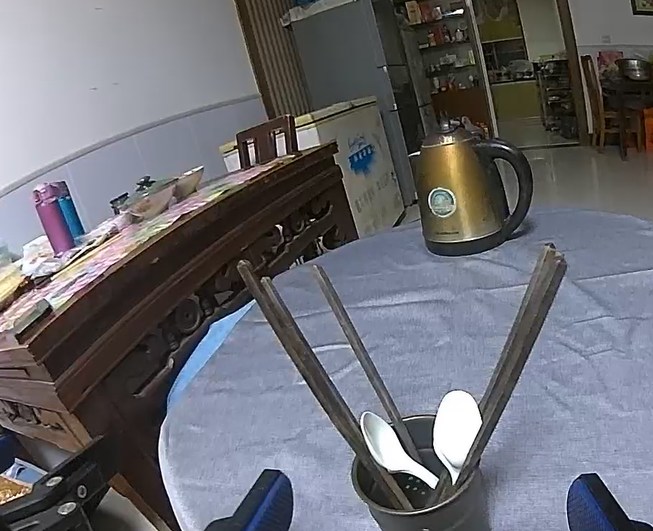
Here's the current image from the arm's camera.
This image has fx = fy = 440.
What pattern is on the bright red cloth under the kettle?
The cloth under the kettle isn't bright red; it's a plain greyish-blue.
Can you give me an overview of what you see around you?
I see a cloth-covered round table with a kettle and a cup of chopsticks and white spoons on it. To the left is a carved dark wooden table with bottles, bowls and other items on top. Behind them are a fridge, a white chest-like appliance, shelves and an opening into another room.
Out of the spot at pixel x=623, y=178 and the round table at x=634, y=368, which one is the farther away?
Between the spot at pixel x=623, y=178 and the round table at x=634, y=368, the more distant from the lens is the spot at pixel x=623, y=178.
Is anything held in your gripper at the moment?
No, nothing
